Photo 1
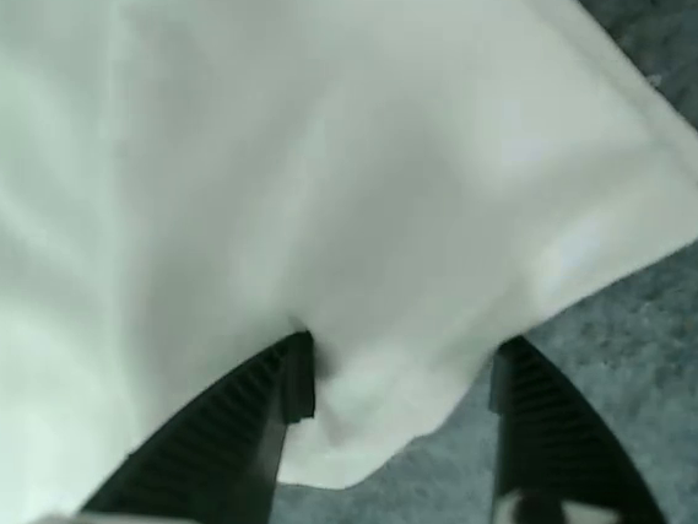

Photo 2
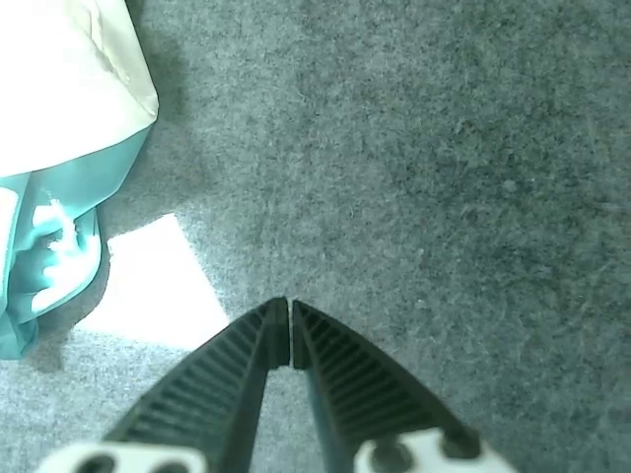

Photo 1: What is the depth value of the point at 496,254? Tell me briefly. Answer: Maybe 133 mm.
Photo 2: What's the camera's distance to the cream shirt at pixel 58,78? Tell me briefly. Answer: Roughly 182 mm from the viewpoint.
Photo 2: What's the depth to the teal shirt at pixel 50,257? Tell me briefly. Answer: Approximately 241 mm.
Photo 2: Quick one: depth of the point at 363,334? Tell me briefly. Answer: 254 mm from the camera.
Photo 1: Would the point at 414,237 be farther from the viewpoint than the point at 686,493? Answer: nope
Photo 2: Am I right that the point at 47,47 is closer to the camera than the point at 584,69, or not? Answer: yep
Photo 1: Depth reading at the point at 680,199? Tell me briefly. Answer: Its depth is about 122 mm.
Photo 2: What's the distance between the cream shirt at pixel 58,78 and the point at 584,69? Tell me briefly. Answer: About 257 mm, straight-line.
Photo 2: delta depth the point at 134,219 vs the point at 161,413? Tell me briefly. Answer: By about 171 mm.
